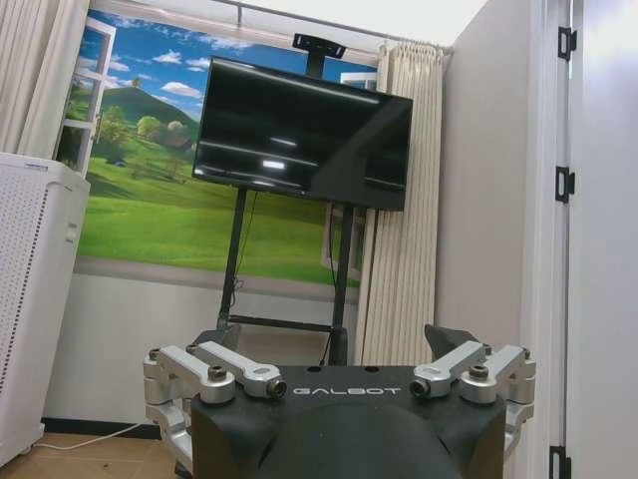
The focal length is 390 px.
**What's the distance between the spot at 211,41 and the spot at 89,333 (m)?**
1.57 metres

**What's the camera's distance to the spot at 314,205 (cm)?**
201 centimetres

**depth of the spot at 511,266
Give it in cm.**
142 centimetres

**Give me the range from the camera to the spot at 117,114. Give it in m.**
1.90 metres

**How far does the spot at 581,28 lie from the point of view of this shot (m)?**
1.44 metres

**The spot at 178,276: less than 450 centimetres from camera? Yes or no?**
yes

